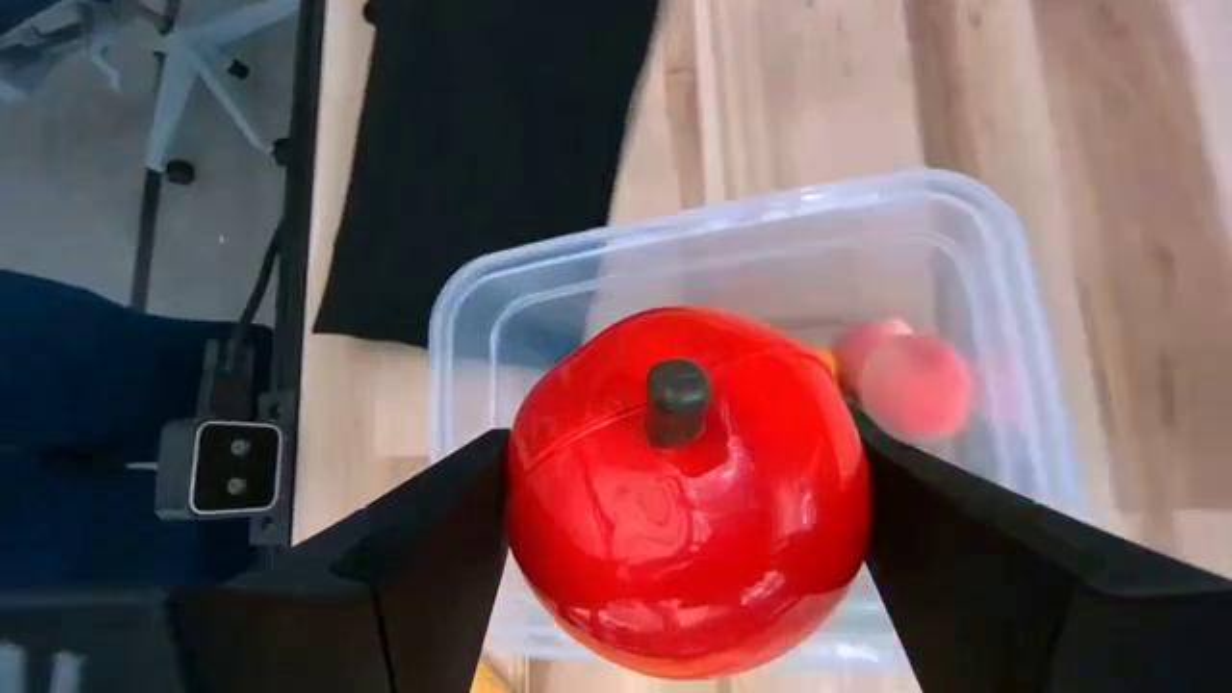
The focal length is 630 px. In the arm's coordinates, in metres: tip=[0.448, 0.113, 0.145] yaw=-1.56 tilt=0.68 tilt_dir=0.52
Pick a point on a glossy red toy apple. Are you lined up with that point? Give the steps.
Glossy red toy apple: pixel (684, 482)
Going straight down, the gripper lands at: (687, 455)
Offset right in the image: about 0.008 m
Offset up in the image: about -0.005 m
Image right, in the arm's axes = (cos(yaw), sin(yaw)) = (cos(-1.56), sin(-1.56)) = (0.011, -1.000)
Image up, in the arm's axes = (-sin(yaw), cos(yaw)) = (1.000, 0.011)
Move = offset right * image right + offset up * image up = 0.008 * (0.011, -1.000) + (-0.005) * (1.000, 0.011) = (-0.005, -0.008) m
Target = tip + move = (0.448, 0.113) + (-0.005, -0.008) = (0.443, 0.105) m
Distance to move = sqrt((-0.005)^2 + (-0.008)^2) = 0.009 m
Lined up (within 0.02 m)? 0.009 < 0.02, so yes
